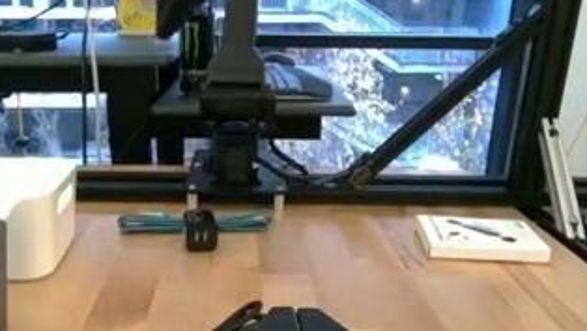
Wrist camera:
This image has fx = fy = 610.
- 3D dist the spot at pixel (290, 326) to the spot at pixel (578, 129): 3.082 m
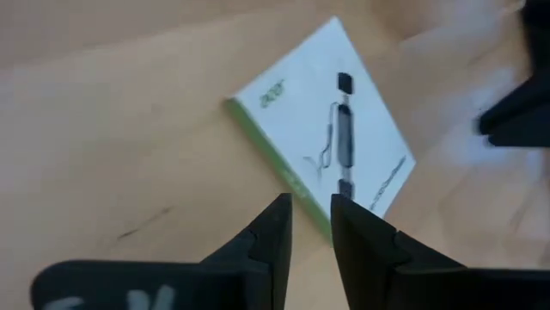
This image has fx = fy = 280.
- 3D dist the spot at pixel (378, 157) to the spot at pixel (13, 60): 0.185 m
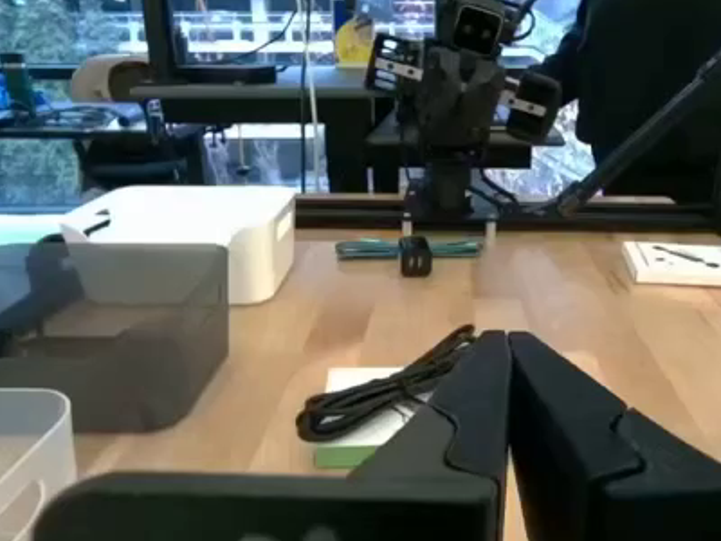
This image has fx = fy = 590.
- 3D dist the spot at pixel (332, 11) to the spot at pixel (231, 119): 0.614 m
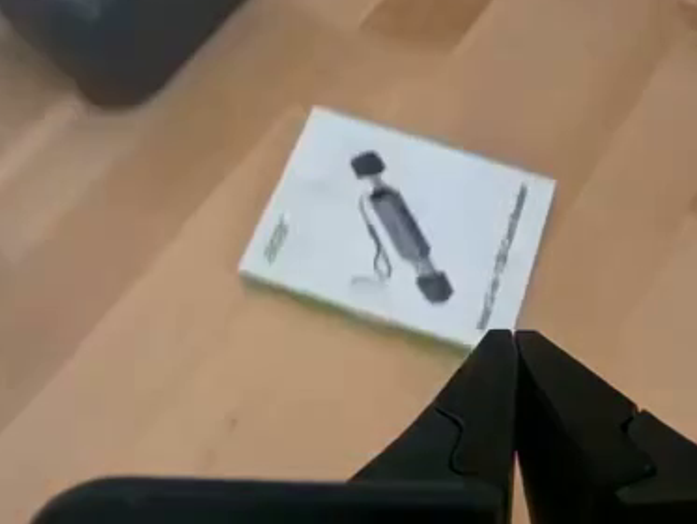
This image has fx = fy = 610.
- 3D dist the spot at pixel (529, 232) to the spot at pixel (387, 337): 0.075 m
